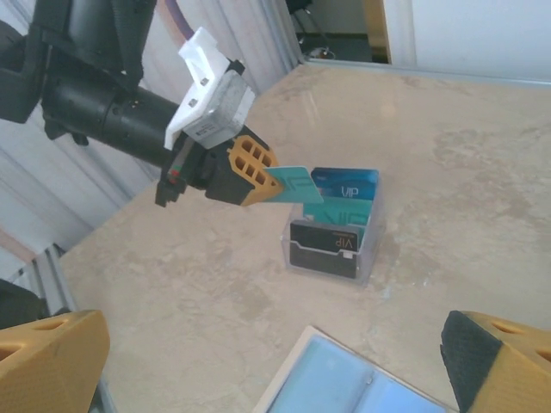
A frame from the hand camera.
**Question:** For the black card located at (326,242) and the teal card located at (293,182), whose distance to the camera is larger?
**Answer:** the black card

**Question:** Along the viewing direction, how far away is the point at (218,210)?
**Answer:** 58.1 centimeters

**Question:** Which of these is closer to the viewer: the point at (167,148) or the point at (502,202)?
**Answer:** the point at (167,148)

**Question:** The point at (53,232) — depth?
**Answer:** 70.2 centimeters

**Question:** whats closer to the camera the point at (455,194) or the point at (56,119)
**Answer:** the point at (56,119)

